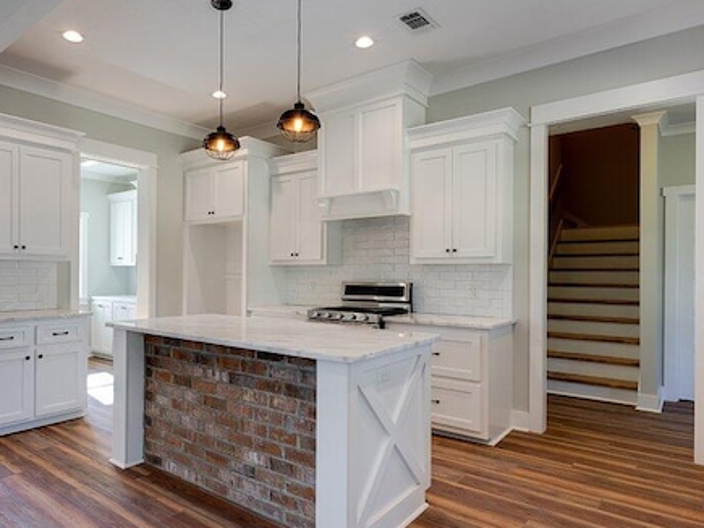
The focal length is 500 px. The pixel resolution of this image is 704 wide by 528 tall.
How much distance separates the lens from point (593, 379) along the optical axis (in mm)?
5364

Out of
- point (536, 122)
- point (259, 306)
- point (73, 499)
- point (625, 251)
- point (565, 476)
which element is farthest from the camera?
point (625, 251)

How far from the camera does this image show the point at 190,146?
5760 mm

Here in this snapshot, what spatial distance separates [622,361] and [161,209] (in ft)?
16.5

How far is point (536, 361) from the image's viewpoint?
412cm

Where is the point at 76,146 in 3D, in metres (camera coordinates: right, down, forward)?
(-2.51, -1.07, 4.35)

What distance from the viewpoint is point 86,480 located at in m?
2.85

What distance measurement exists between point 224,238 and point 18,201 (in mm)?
2468

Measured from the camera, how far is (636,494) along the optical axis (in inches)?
120

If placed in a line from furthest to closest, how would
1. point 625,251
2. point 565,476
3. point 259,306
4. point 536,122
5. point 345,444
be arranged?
point 625,251
point 259,306
point 536,122
point 565,476
point 345,444

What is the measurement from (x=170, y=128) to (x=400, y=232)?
2851mm

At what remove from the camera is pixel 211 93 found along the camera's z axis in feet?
15.5

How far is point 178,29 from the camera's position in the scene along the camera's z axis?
350cm

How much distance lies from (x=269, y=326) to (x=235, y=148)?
1.31 metres

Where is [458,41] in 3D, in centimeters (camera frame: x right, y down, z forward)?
(77, -165, 388)

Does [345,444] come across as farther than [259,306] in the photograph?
No

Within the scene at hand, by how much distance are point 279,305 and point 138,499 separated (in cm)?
292

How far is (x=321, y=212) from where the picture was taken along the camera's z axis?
4.86 meters

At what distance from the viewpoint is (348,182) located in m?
4.53

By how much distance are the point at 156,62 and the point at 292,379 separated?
3.00 meters

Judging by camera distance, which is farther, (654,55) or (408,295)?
(408,295)

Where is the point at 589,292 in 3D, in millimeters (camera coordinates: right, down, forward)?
(2736, 333, 6246)

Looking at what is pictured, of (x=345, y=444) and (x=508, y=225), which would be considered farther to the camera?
(x=508, y=225)
